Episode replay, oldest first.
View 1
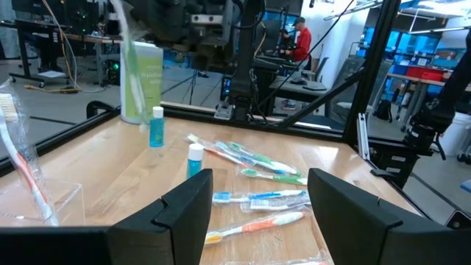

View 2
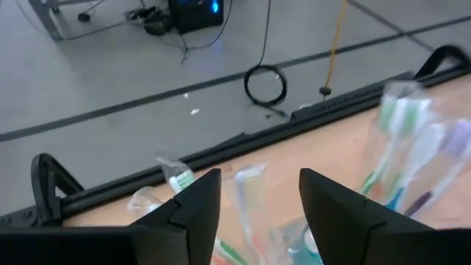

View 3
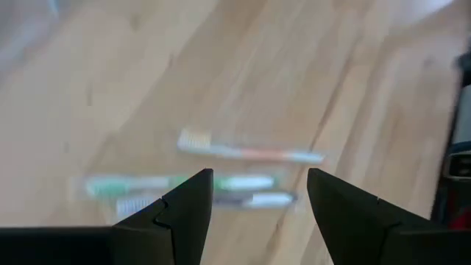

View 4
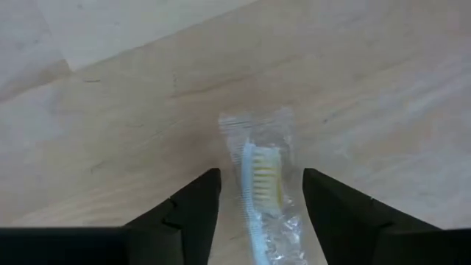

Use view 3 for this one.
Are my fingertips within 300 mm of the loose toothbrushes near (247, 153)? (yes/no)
yes

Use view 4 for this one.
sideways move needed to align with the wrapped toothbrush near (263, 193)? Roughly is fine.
right by 2 mm

